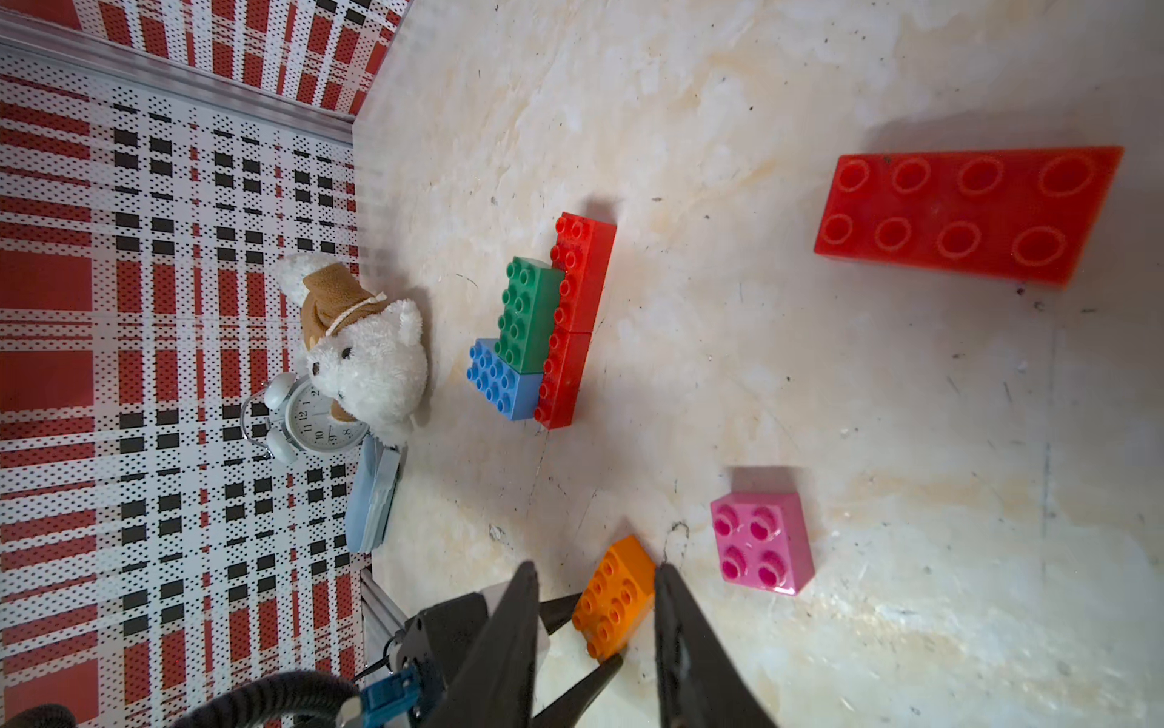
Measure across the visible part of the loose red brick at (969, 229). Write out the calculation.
Real span ≈ 3.4 cm
Edge pixels: (967, 151), (971, 275)
Span in the image = √((971 - 967)² + (275 - 151)²) = 124 px
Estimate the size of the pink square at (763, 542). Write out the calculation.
Real span ≈ 3.7 cm
Edge pixels: (718, 550), (808, 535)
Span in the image = √((808 - 718)² + (550 - 535)²) = 91 px
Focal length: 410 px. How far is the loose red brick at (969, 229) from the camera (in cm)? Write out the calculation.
Depth = focal length × real span / span in the image = 410 × 3.4 / 124 = 11.2 cm
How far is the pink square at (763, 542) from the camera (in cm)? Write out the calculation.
Depth = focal length × real span / span in the image = 410 × 3.7 / 91 = 16.7 cm
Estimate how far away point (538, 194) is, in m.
0.306
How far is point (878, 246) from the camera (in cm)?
13.1
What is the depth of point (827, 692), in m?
0.167
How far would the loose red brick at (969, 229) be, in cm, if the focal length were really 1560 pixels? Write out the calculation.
Depth = focal length × real span / span in the image = 1560 × 3.4 / 124 = 42.8 cm
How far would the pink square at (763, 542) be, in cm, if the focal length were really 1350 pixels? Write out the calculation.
Depth = focal length × real span / span in the image = 1350 × 3.7 / 91 = 54.9 cm
